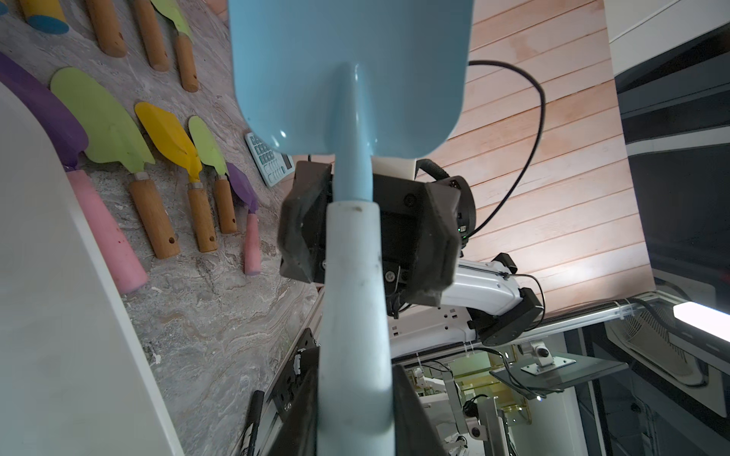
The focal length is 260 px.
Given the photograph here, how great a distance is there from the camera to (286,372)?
1.465 feet

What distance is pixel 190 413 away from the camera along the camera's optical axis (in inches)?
10.50

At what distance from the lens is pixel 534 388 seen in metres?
0.616

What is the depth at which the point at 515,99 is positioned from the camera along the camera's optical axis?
670 millimetres

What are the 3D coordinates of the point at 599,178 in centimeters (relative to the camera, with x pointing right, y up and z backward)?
(64.7, 13.9, -68.4)

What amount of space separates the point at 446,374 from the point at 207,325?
2.271 feet

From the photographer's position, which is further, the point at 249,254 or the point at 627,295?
the point at 627,295

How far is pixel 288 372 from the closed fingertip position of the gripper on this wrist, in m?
0.418

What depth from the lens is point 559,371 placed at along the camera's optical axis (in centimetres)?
66.1

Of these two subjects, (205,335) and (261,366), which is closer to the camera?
(205,335)

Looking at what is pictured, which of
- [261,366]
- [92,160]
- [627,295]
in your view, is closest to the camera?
[92,160]

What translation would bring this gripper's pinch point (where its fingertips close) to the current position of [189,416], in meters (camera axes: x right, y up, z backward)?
(-0.175, -0.127, -0.168)

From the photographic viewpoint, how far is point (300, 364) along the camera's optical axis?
47.9 cm

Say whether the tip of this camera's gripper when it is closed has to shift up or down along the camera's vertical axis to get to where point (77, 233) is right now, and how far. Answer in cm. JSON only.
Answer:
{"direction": "up", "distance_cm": 5.0}

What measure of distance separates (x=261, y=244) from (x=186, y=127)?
0.714 feet

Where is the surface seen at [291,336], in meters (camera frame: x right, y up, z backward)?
(-0.135, -0.193, -0.511)

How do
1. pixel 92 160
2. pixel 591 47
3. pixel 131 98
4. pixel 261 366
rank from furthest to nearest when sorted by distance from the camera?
1. pixel 591 47
2. pixel 261 366
3. pixel 131 98
4. pixel 92 160

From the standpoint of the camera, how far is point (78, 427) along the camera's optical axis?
165mm

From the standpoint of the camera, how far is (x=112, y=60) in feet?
0.957

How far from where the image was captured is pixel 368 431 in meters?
0.068

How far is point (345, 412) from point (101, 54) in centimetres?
41.9

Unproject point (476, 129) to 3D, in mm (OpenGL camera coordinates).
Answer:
(319, 263, -690)

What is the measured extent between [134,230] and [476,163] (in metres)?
0.734

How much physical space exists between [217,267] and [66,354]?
0.207m

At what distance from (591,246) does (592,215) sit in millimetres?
82

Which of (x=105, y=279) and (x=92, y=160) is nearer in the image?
(x=105, y=279)

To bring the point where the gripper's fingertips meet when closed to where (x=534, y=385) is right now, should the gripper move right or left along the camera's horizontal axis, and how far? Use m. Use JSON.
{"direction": "right", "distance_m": 0.439}
